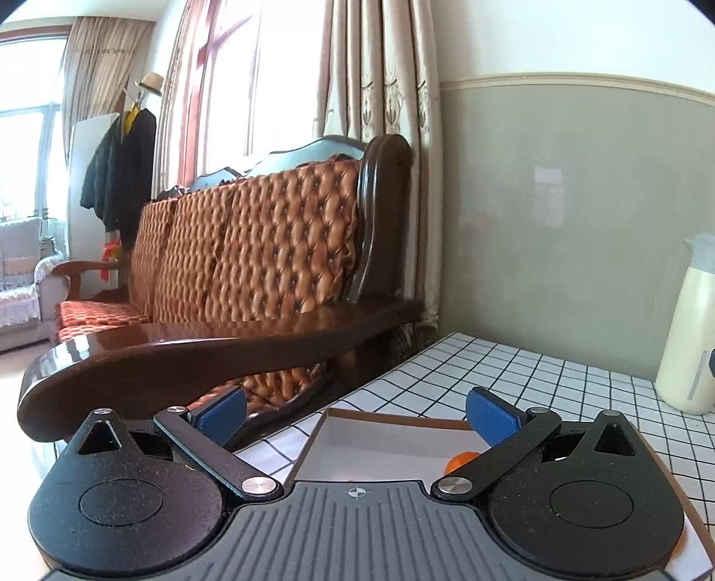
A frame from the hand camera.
the spot at pixel (118, 304) camera range: 134.5 centimeters
the spot at pixel (513, 465) depth from viewpoint: 6.5 centimeters
farther from lens, the spot at pixel (355, 333) or the spot at pixel (107, 176): the spot at pixel (107, 176)
camera depth of the spot at pixel (423, 64): 57.3 centimeters
